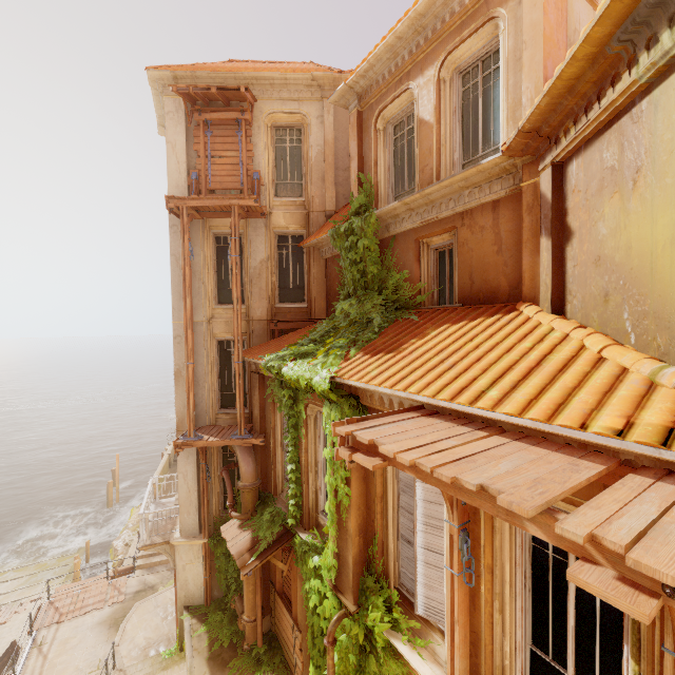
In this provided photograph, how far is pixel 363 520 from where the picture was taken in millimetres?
6559

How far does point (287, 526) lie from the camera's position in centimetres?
928

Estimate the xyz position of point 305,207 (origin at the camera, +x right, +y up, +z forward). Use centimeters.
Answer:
(-117, 475, 1230)

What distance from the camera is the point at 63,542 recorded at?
97.3 ft

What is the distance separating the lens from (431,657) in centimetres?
544

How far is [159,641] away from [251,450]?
940cm

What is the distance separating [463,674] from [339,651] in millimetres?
3196

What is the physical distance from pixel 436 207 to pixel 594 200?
3.69 metres

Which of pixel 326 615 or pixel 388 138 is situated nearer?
pixel 326 615

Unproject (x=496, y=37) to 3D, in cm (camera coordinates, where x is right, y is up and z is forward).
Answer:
(313, 591, 664)

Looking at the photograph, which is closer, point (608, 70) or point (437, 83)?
point (608, 70)

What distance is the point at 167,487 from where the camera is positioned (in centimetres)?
2338

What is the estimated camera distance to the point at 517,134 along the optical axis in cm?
511

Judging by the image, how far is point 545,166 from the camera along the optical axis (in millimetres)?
5195

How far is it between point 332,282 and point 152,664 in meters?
14.4

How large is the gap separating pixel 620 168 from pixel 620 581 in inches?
163

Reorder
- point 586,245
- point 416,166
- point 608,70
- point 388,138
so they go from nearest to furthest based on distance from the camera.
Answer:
point 608,70
point 586,245
point 416,166
point 388,138

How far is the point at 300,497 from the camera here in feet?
29.5

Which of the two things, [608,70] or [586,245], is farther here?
[586,245]

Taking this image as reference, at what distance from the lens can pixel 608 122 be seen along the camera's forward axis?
13.2 feet

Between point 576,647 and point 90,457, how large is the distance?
6430 cm

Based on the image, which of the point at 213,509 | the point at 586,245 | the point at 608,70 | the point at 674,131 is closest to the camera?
the point at 674,131

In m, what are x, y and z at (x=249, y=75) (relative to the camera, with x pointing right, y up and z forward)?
(-2.96, 8.81, 11.34)
